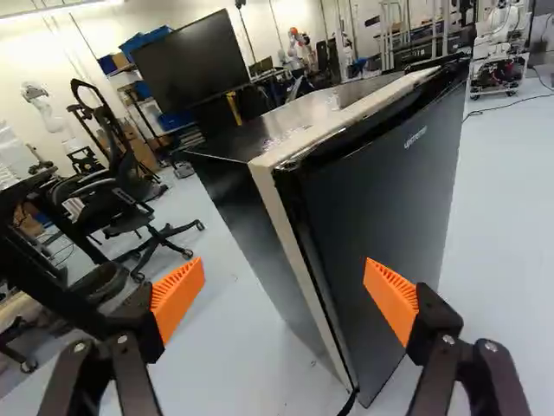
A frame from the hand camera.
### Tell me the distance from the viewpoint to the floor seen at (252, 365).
I'd say 746 millimetres.

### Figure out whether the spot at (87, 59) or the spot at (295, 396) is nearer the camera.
Going with the spot at (295, 396).

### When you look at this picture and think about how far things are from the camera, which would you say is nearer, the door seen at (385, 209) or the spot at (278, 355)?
Closer: the door seen at (385, 209)

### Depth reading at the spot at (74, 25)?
The camera is 3193 millimetres from the spot at (74, 25).

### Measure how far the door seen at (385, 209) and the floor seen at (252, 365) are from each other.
It's about 751 millimetres.

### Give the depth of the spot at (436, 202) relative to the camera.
It's roughly 454 millimetres from the lens.

